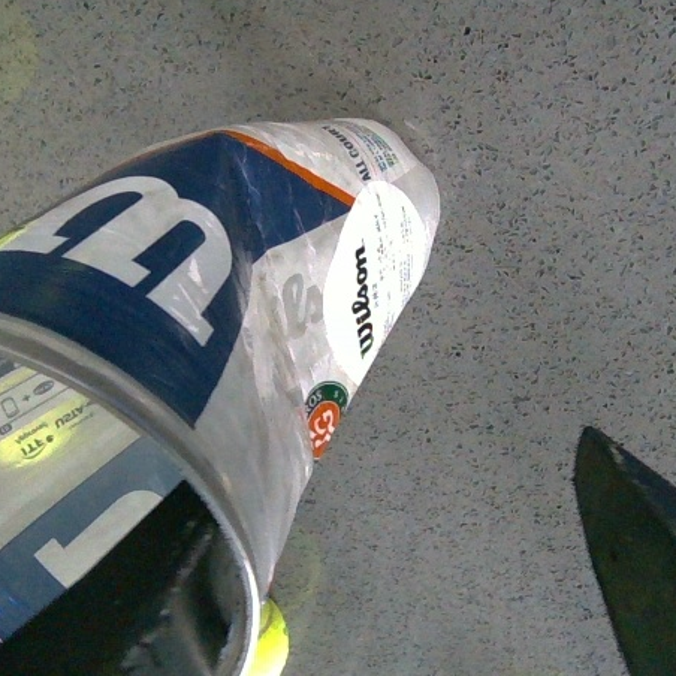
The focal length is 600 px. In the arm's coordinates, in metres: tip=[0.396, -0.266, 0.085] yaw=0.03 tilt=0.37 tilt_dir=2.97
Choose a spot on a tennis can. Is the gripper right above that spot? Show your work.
Tennis can: pixel (199, 278)
Spot straight below the gripper: (523, 213)
Error right in the image ≈ -0.030 m
Error up in the image ≈ 0.031 m (measured parallel to the ground, though from here the point appears below the landing spot)
Image right, in the arm's axes = (cos(yaw), sin(yaw)) = (cos(0.03), sin(0.03)) = (1.000, 0.030)
Image up, in the arm's axes = (-sin(yaw), cos(yaw)) = (-0.030, 1.000)
Move = error right · image right + error up · image up = -0.030 · (1.000, 0.030) + 0.031 · (-0.030, 1.000) = (-0.031, 0.030) m
New position = tip + move = (0.396, -0.266) + (-0.031, 0.030) = (0.365, -0.236) m
Distance to move = √((-0.031)² + 0.030²) = 0.043 m
Lined up (within 0.02 m)? 0.043 ≥ 0.02, so no
